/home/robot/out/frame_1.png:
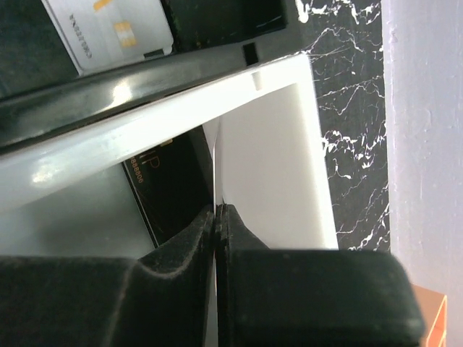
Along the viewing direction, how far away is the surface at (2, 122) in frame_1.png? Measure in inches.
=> approximately 2.1 inches
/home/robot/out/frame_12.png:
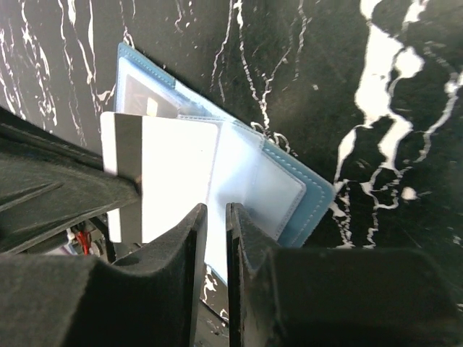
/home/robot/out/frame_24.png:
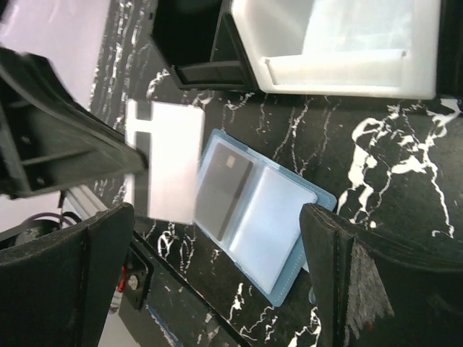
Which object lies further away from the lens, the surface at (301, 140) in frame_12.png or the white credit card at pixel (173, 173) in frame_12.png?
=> the white credit card at pixel (173, 173) in frame_12.png
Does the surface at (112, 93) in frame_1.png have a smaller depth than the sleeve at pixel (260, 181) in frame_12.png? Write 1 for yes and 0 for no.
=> 1
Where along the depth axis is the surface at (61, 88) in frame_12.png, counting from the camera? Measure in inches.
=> approximately 10.4 inches
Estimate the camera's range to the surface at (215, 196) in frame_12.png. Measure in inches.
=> approximately 6.3 inches
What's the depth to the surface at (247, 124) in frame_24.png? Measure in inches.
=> approximately 11.0 inches
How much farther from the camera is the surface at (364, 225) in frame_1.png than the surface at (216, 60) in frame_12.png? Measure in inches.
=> 9.7 inches
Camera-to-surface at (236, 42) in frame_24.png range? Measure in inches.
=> approximately 8.3 inches
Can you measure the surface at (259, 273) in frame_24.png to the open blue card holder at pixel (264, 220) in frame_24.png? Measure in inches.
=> approximately 1.8 inches
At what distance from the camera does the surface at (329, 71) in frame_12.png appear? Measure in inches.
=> approximately 4.1 inches
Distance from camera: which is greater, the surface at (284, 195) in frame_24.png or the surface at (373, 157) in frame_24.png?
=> the surface at (284, 195) in frame_24.png
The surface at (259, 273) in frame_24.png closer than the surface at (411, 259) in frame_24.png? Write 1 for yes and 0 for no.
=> 0
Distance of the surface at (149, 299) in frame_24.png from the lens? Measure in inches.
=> approximately 14.9 inches
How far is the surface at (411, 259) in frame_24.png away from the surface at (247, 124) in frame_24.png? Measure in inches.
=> approximately 8.9 inches
